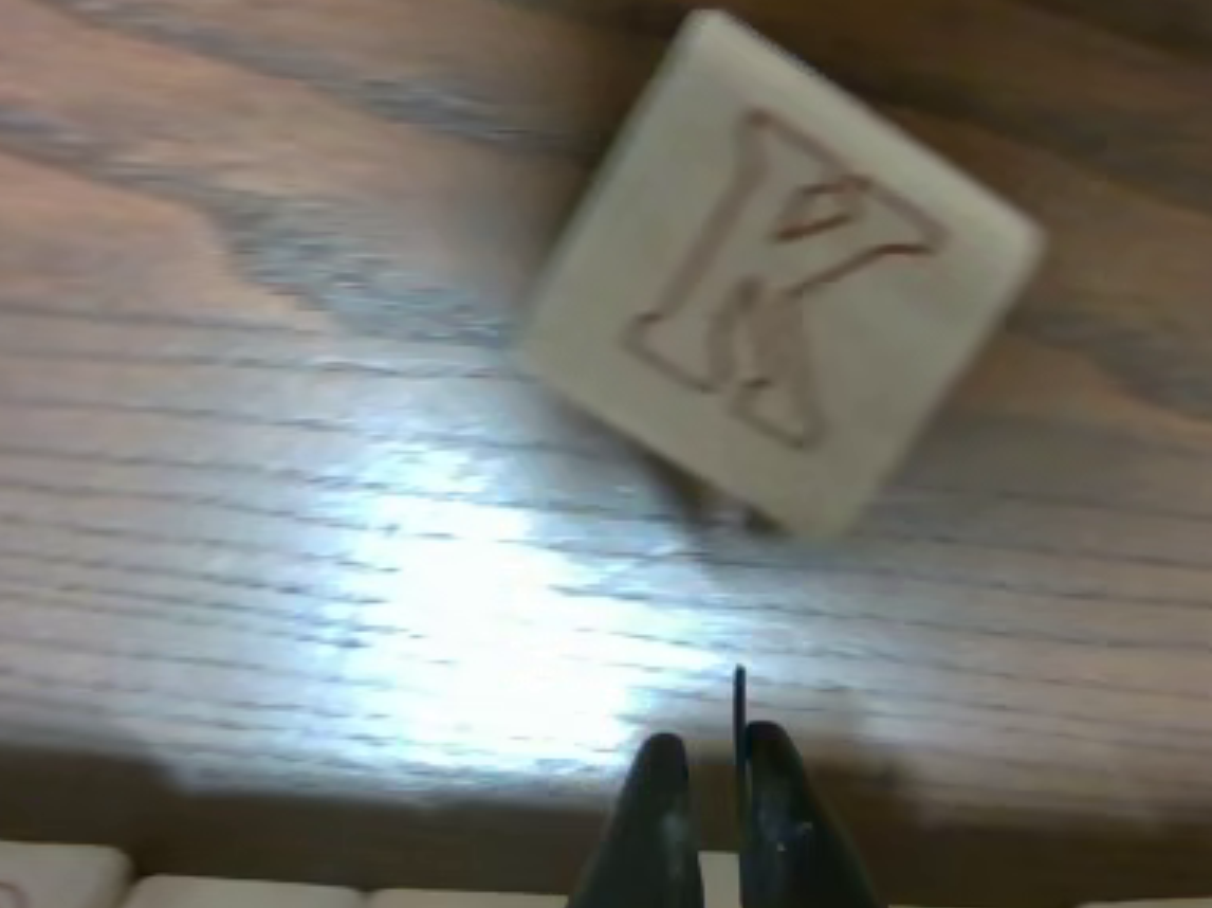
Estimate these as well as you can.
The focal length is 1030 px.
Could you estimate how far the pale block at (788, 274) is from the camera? Around 3.0 inches.
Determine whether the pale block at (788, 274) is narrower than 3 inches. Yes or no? yes
